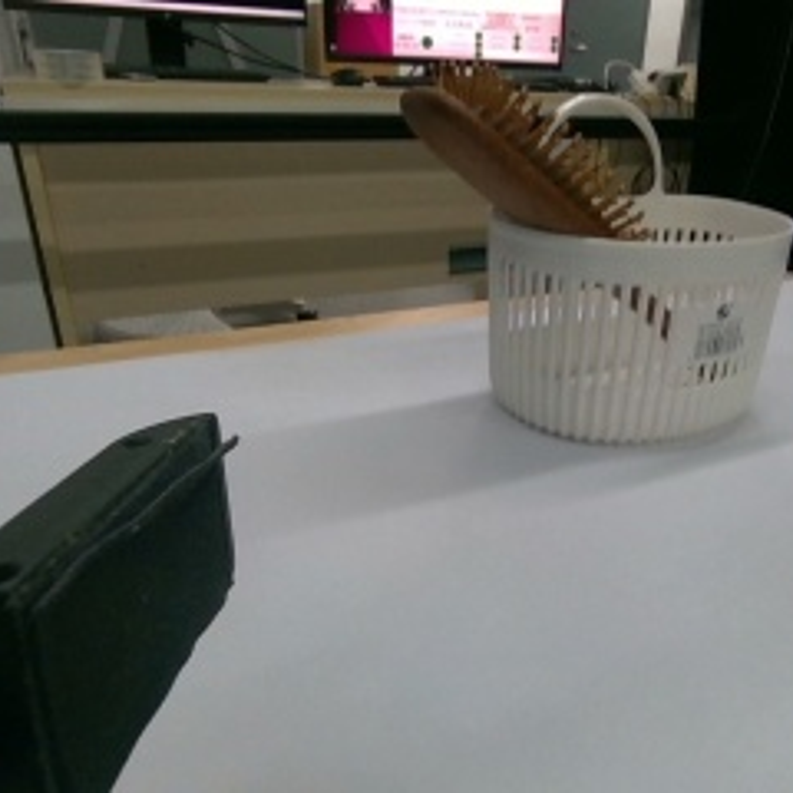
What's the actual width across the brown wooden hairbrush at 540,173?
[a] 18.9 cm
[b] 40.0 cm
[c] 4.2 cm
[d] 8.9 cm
c
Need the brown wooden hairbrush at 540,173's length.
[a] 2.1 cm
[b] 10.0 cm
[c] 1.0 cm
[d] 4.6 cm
b
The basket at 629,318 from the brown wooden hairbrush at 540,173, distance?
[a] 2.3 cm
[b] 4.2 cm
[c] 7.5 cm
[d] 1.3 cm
c
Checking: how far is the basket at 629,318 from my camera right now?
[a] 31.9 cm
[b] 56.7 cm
a
